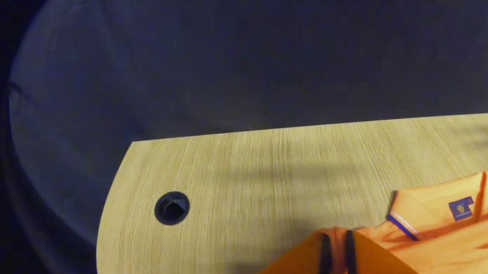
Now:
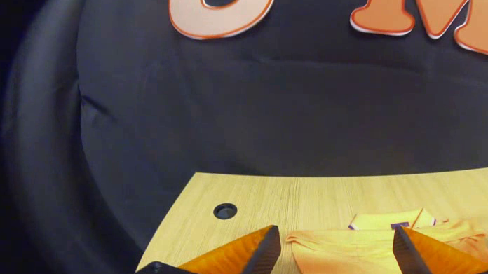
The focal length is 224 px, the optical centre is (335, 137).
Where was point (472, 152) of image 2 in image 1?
out of view
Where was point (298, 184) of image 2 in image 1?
[284, 142]
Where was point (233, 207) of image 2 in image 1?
[183, 200]
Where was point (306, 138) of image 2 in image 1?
[293, 59]
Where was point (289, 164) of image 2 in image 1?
[266, 109]
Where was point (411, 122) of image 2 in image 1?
[468, 38]
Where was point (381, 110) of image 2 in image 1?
[431, 11]
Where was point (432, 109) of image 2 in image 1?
out of view
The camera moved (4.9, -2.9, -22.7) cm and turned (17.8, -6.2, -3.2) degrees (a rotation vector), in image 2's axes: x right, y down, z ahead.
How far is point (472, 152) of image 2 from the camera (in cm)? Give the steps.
Same point in image 1: out of view, so can't triangulate
Depth by eye ~ 55.7 cm
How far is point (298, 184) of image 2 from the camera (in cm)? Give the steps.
Same point in image 1: (284, 142)
Lens distortion: too large to triangulate
Depth by eye ~ 54.4 cm
